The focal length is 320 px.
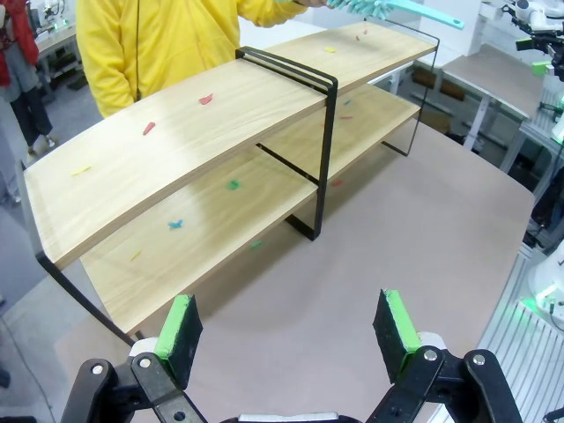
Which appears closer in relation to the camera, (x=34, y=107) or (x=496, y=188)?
(x=496, y=188)

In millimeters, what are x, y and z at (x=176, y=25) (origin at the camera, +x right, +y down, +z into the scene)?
(-228, -448, 628)

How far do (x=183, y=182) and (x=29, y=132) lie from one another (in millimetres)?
2571

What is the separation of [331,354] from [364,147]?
1.556 feet

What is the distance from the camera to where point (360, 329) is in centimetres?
58.7

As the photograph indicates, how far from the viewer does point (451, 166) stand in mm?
977

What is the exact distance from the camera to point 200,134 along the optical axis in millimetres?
405

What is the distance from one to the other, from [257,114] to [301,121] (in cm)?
38.2

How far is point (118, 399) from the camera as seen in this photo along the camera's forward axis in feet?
0.269

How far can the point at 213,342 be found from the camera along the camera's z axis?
1.825 feet

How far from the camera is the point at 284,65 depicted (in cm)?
50.0

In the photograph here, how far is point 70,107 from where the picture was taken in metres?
2.689

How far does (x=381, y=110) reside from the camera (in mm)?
878

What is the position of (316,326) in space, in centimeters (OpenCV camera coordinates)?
(8.1, 20.8, 58.9)

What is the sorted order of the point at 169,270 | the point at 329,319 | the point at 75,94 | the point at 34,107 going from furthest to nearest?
the point at 75,94, the point at 34,107, the point at 329,319, the point at 169,270

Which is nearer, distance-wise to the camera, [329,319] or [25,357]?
[329,319]

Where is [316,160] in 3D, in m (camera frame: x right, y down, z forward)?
(0.091, -0.125, 0.684)

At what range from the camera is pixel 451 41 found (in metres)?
1.325

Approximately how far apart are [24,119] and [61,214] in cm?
249.8

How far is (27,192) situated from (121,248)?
0.210 metres

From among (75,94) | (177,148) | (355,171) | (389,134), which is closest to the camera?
(177,148)

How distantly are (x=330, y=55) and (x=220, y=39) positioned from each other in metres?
0.308

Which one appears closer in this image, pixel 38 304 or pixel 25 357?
pixel 25 357
